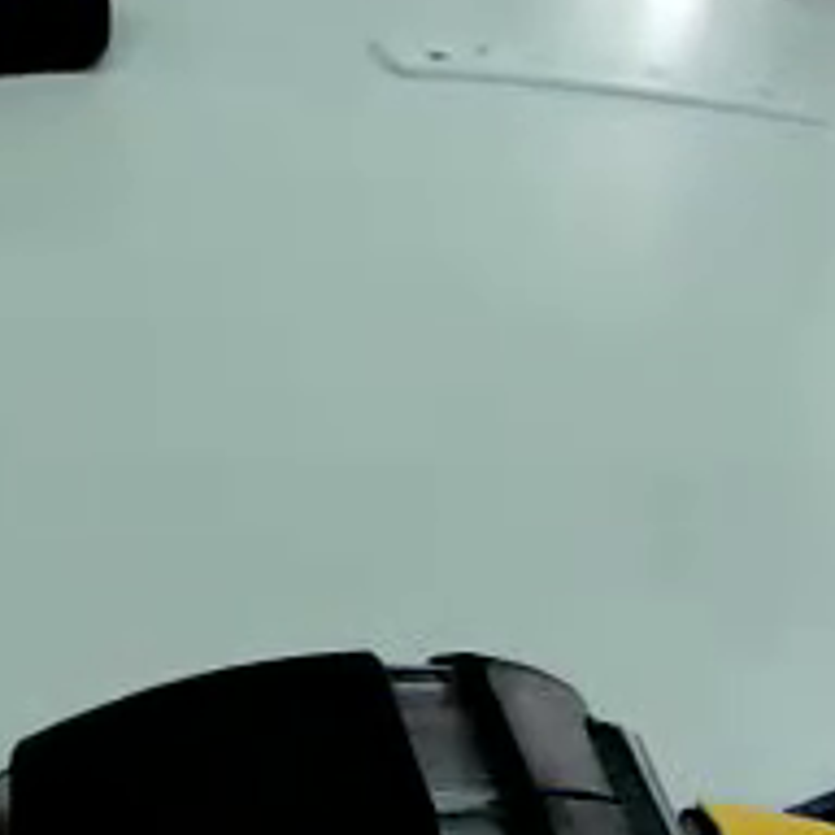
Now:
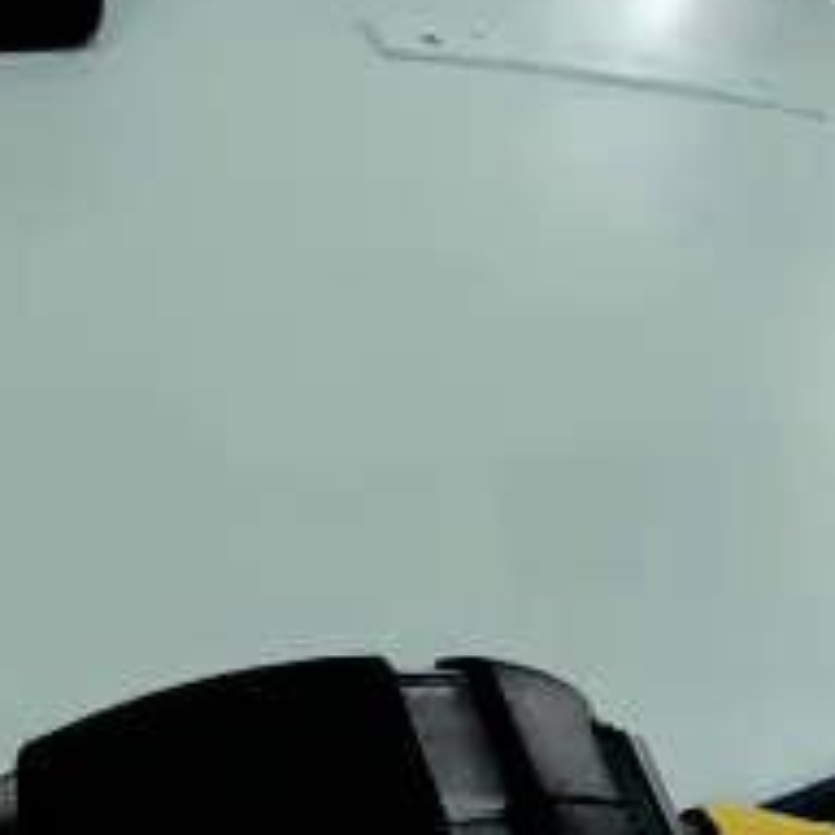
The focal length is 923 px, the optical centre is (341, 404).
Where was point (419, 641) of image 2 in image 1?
[415, 638]
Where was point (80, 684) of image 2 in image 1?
[89, 696]
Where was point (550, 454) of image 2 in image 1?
[558, 465]
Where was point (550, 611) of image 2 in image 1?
[573, 615]
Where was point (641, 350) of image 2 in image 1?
[650, 360]
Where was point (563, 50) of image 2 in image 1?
[571, 64]
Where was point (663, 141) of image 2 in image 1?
[671, 153]
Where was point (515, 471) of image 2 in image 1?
[523, 482]
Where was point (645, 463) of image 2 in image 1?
[654, 472]
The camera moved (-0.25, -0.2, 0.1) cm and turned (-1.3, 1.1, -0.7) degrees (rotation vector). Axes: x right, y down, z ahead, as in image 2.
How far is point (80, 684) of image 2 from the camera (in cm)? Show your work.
Match in image 1: (89, 696)
Lens distortion: too large to triangulate
Depth: about 17.2 cm
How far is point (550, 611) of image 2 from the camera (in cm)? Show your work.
Match in image 1: (573, 615)
Lens distortion: too large to triangulate
Depth: about 20.4 cm
